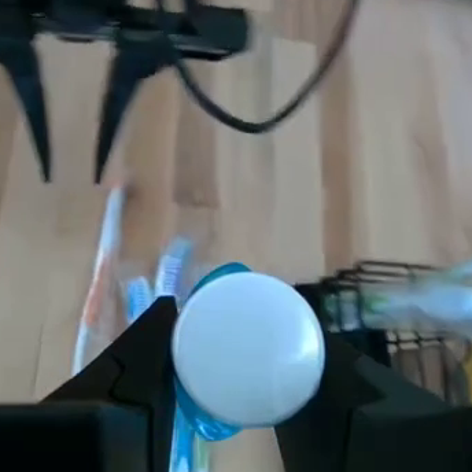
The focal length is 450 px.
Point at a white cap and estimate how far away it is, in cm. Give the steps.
Pixel: (249, 351)
Edges: (200, 290), (297, 411)
Size in the image = sqrt((297 - 200)^2 + (411 - 290)^2) = 155 px
Physical size: about 2.3 cm
Distance from the camera = focal length * physical size / size in the image = 450 * 2.3 / 155 = 6.7 cm
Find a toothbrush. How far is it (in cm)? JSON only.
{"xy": [109, 244], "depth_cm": 34.2}
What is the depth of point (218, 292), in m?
0.068
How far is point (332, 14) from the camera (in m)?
0.450
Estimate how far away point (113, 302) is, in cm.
33.0
